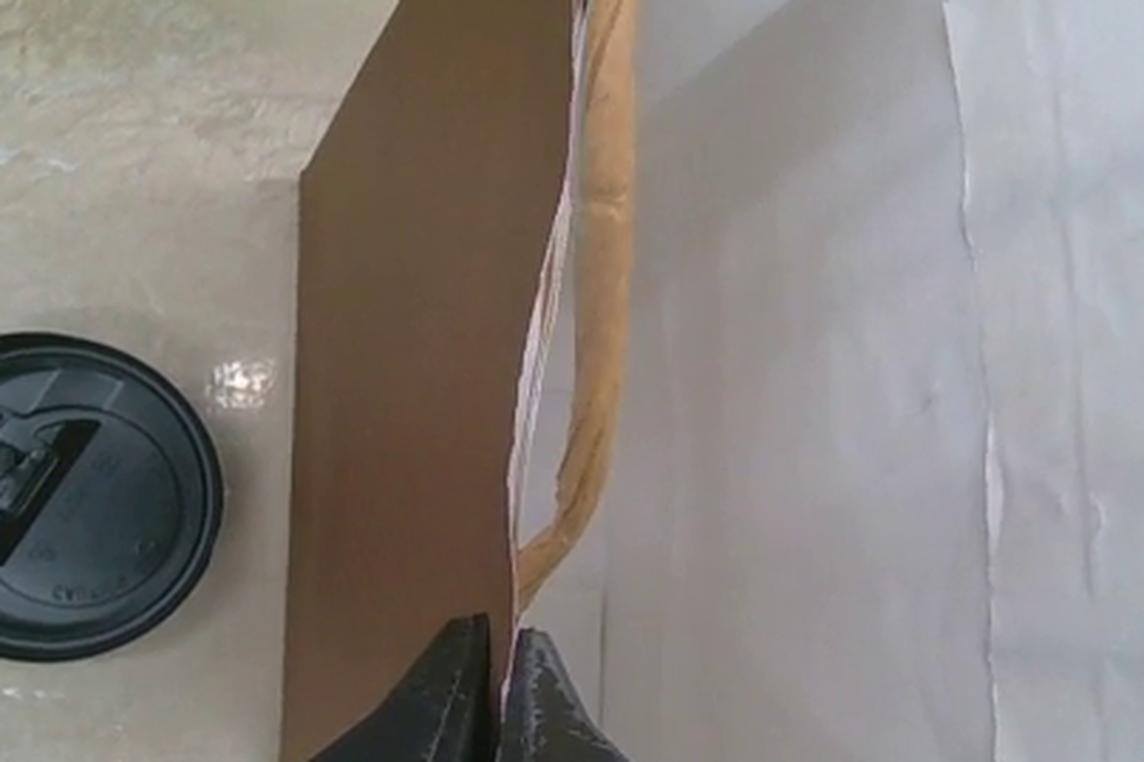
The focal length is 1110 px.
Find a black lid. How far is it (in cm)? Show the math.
Location: (41, 494)
Opposite edges: (41, 335), (41, 658)
Apparent size = 658 - 335 = 323 px
True size ≈ 9.2 cm
Depth = focal length * true size / apparent size = 1110 * 9.2 / 323 = 31.6 cm
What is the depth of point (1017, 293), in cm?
22.2
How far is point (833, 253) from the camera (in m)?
0.270
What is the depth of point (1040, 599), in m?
0.216
